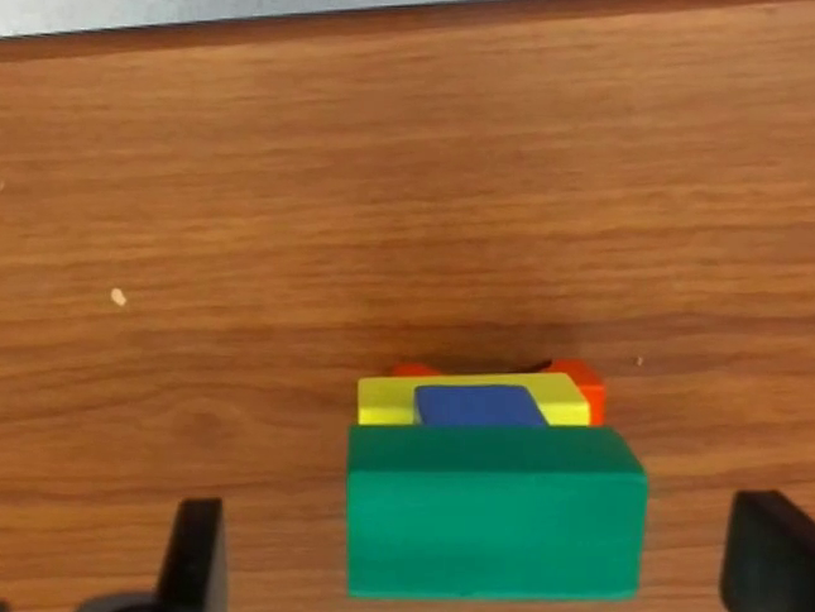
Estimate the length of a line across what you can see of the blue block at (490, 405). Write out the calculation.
Actual size ≈ 3.0 cm
Edges: (416, 405), (536, 405)
Apparent size = 536 - 416 = 120 px
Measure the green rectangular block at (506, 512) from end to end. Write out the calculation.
Actual size ≈ 5.9 cm
Edges: (347, 512), (643, 513)
Apparent size = √((643 - 347)² + (513 - 512)²) = 296 px
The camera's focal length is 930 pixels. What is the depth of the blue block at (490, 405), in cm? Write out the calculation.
Depth = focal length × actual size / apparent size = 930 × 3.0 / 120 = 23.2 cm
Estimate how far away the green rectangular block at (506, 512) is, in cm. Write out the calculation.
Depth = focal length × actual size / apparent size = 930 × 5.9 / 296 = 18.5 cm
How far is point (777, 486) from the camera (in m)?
0.320
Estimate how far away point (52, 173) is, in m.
0.295
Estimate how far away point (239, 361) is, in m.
0.314
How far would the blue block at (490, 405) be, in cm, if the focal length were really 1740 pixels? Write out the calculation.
Depth = focal length × actual size / apparent size = 1740 × 3.0 / 120 = 43.5 cm
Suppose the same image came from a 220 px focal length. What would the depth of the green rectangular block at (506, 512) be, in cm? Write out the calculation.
Depth = focal length × actual size / apparent size = 220 × 5.9 / 296 = 4.4 cm
